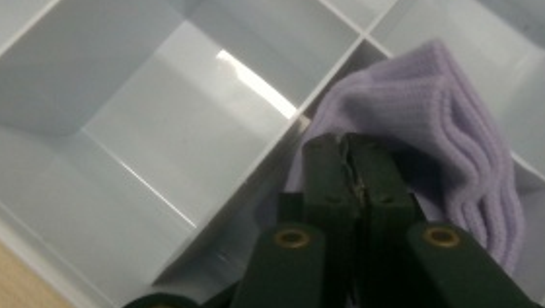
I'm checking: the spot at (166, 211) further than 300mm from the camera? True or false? false
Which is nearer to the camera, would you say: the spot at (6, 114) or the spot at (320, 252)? the spot at (320, 252)
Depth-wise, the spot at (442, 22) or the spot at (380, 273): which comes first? the spot at (380, 273)
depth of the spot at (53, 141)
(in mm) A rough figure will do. 148mm
